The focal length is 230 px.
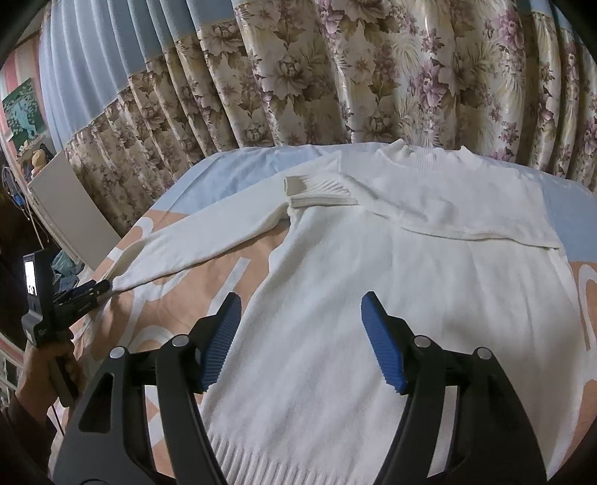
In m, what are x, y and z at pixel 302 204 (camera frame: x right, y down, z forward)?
(0.005, -0.044, 0.290)

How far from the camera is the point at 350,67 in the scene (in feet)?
1.446

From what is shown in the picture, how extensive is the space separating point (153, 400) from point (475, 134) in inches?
32.87

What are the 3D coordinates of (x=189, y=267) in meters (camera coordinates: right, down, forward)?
(-0.144, 0.037, 0.279)

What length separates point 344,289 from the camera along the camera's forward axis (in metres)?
0.204

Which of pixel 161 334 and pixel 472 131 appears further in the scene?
pixel 472 131

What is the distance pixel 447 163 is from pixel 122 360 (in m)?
0.427

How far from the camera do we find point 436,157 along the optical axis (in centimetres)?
32.0

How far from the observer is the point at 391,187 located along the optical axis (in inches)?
11.48

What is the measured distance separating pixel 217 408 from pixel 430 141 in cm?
63.5

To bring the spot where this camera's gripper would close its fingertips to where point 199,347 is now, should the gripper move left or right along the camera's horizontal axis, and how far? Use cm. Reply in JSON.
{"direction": "left", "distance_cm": 3.7}

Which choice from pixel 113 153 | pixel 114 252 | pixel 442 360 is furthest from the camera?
pixel 113 153

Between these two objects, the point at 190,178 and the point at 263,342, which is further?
the point at 190,178

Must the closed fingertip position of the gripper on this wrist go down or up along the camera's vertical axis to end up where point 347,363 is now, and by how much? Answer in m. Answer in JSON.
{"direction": "down", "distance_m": 0.059}

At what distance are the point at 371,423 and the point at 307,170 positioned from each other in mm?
347

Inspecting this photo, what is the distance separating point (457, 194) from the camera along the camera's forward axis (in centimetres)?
25.3

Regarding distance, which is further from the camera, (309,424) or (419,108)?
(419,108)

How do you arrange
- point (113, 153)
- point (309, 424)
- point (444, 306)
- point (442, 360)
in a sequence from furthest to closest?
point (113, 153) > point (444, 306) > point (309, 424) > point (442, 360)

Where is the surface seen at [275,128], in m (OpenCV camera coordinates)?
(-0.067, -0.313, 0.603)

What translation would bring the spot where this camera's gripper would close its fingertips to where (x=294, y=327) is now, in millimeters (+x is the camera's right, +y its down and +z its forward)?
(-5, 39, 59)

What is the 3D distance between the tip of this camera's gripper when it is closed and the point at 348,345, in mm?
71

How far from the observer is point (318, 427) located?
0.407 ft

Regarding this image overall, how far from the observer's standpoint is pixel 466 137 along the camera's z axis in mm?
474

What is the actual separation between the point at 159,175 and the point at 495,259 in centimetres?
133.6

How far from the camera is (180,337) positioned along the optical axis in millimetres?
74

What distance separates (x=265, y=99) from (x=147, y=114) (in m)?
0.575

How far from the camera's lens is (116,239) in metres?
1.192
